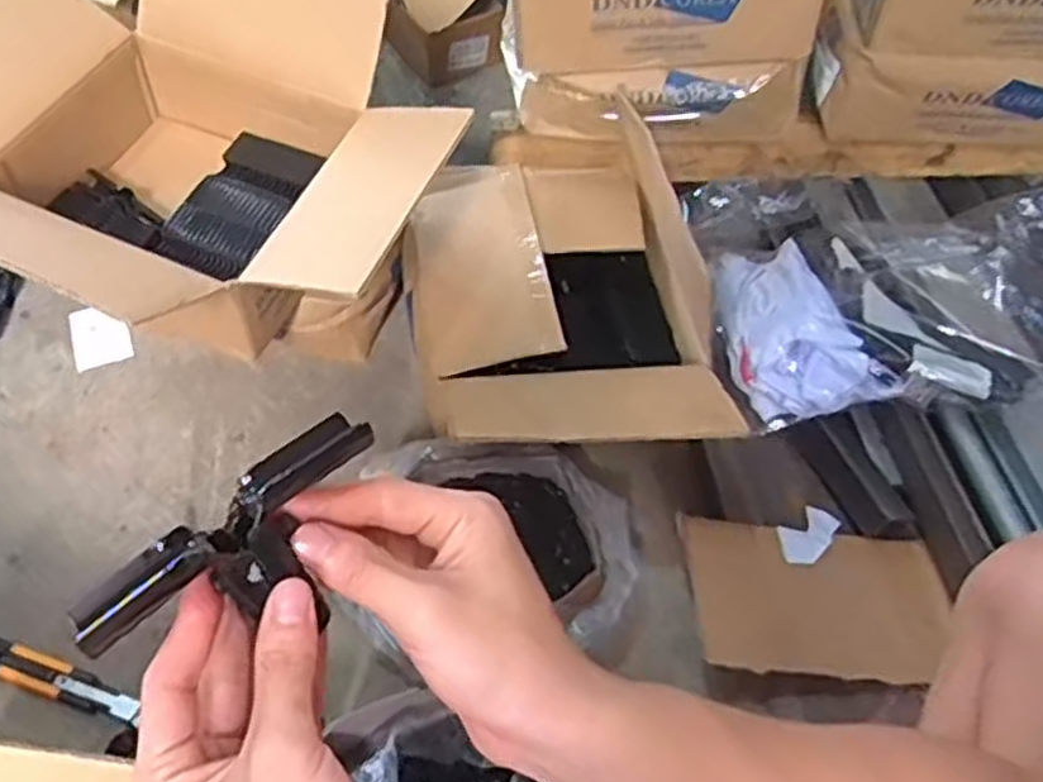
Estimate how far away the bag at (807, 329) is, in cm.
97.6
